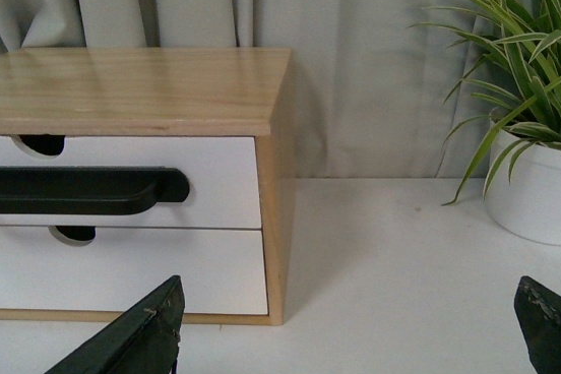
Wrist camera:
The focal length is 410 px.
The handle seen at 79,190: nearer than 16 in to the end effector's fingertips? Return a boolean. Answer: true
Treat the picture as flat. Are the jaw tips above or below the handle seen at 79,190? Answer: below
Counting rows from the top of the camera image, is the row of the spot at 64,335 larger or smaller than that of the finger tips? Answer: larger
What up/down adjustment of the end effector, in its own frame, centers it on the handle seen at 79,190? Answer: down: 2.9 in
